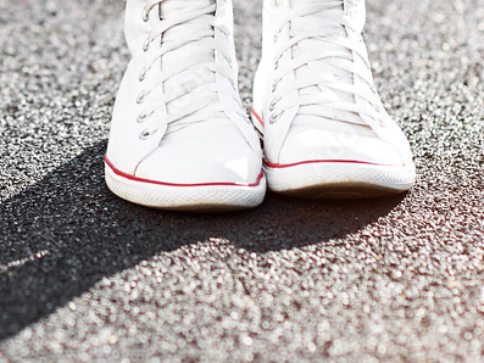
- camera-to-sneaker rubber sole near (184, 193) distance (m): 1.24
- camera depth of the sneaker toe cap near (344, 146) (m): 1.25
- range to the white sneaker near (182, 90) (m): 1.28
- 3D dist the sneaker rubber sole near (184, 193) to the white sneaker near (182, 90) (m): 0.07
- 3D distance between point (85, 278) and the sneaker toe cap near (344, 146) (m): 0.18
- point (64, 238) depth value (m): 1.24
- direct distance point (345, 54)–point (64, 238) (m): 0.21
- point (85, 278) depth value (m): 1.19
